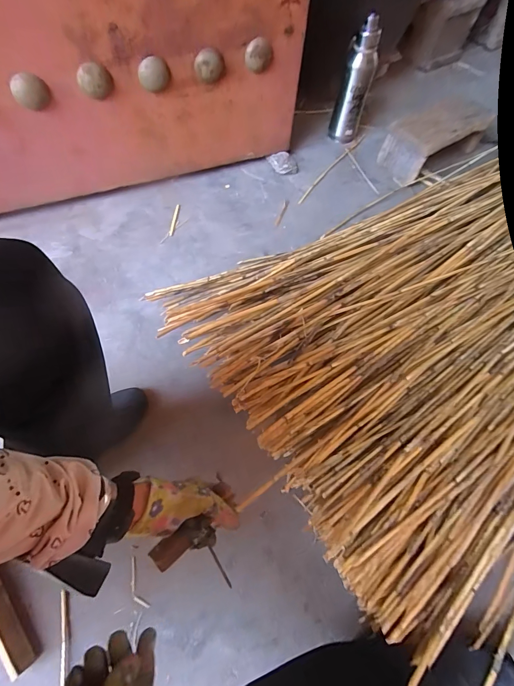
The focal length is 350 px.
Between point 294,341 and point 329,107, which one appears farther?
point 329,107

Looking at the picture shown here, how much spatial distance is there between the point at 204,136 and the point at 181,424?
702 mm

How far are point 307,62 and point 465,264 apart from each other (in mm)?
749

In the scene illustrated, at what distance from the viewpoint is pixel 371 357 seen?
0.62 m

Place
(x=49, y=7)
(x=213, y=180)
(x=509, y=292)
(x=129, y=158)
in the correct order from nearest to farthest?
(x=49, y=7), (x=509, y=292), (x=129, y=158), (x=213, y=180)

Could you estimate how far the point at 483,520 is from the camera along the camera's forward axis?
538 millimetres

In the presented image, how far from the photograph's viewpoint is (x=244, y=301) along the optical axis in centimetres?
75.4

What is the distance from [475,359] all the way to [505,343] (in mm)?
58

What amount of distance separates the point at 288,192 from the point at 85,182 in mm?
511

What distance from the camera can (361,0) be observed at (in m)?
0.86

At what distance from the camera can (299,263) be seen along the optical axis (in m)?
0.77

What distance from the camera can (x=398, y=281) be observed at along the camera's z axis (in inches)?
29.09

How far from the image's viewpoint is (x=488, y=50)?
133.2 centimetres

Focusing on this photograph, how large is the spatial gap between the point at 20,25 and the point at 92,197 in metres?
0.38

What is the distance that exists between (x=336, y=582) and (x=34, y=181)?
100.3 cm

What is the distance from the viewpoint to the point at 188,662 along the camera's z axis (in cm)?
50.9

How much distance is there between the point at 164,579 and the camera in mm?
556

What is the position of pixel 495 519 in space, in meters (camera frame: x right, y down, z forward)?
(0.370, 0.274, 0.539)

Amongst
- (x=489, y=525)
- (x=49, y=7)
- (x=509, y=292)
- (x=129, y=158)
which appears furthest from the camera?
(x=129, y=158)

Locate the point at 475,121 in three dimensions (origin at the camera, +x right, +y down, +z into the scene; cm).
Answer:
(61.3, -62.2, 97.5)

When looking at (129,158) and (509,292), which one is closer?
(509,292)

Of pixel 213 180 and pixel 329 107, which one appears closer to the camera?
pixel 213 180

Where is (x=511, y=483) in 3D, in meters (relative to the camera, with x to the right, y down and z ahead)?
(0.413, 0.228, 0.564)
